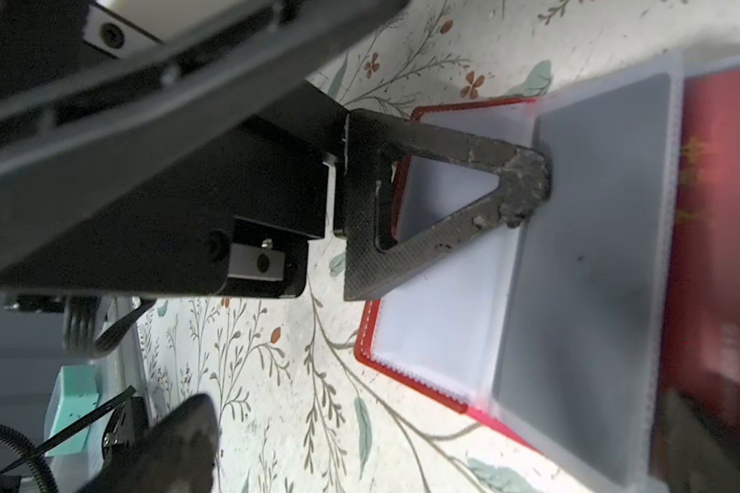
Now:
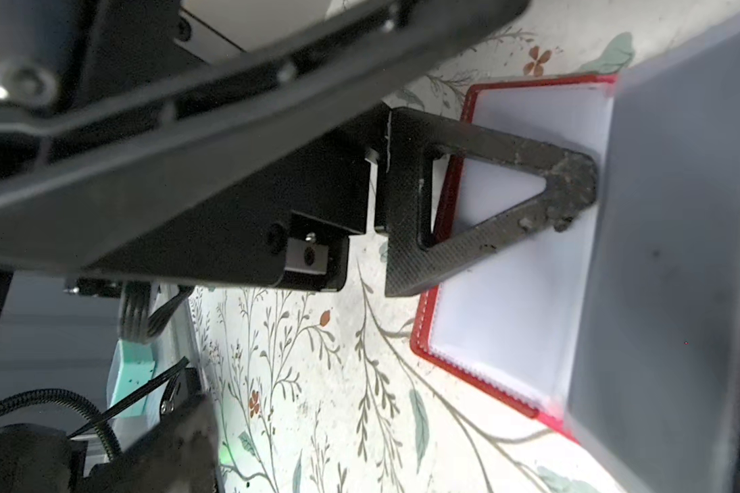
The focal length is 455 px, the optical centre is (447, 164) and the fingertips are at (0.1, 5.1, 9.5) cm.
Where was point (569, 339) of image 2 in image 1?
[494, 336]
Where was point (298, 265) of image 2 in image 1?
[248, 272]
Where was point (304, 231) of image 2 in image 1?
[257, 238]
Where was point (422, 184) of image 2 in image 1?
[380, 185]
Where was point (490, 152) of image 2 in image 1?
[445, 151]
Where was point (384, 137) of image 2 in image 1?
[341, 140]
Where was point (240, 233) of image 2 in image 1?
[179, 238]
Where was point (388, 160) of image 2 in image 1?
[346, 162]
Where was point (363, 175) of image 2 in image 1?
[321, 179]
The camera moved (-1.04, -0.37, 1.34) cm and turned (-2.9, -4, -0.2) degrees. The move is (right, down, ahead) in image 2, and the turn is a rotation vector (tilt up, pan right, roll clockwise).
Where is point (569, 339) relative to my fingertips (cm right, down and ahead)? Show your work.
Same point in image 1: (494, 336)
Lens distortion: small
Corrected for the turn = (494, 336) rotated by (2.9, 4, 0.2) degrees = (525, 312)
Parallax in x = 525 − 569 = -44 px
Pixels from centre = 525 − 447 = 78 px
Depth = (focal length × move right − pixels from centre × move ahead) ÷ parallax = (455 × (-1.04) − 78 × 1.34) ÷ (-44) = (-473.2 − 104.52) ÷ (-44) = -577.72 ÷ (-44) = 13.1 cm
Right of the camera ≈ 3.5 cm
Down from the camera ≈ 4.7 cm
From the fingertips = (right, down, depth) − fingertips = (3.5, 4.7, 13.1) − (0.1, 5.1, 9.5) = (3.4, -0.4, 3.6) cm
Between the fingers? no
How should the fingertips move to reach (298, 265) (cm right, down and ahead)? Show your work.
Same point in image 1: (248, 272)
Lens distortion: small
Corrected for the turn = (248, 272) rotated by (2.9, 4, 0.2) degrees = (286, 245)
Parallax in y = 245 − 265 = -20 px
Pixels from centre = 245 − 164 = 81 px
Depth = (focal length × move down − pixels from centre × move ahead) ÷ parallax = (455 × (-0.37) − 81 × 1.34) ÷ (-20) = (-168.35 − 108.54) ÷ (-20) = -276.89 ÷ (-20) = 13.8 cm
Right of the camera ≈ -4.5 cm
Down from the camera ≈ 2.9 cm
From the fingertips = (right, down, depth) − fingertips = (-4.5, 2.9, 13.8) − (0.1, 5.1, 9.5) = (-4.6, -2.2, 4.3) cm
Between the fingers? no
